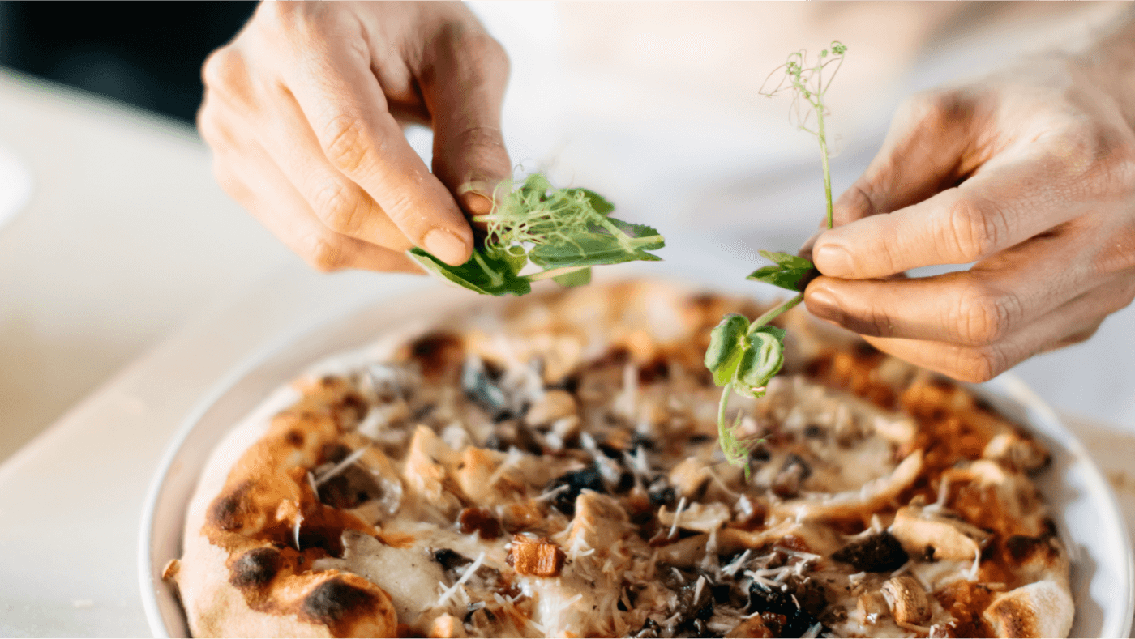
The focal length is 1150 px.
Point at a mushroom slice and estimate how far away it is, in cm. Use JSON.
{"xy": [936, 534], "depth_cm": 37.1}
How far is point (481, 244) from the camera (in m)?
0.352
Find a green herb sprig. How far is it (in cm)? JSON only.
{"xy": [756, 338], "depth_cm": 33.3}
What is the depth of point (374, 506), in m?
0.383
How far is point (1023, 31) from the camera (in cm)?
46.2
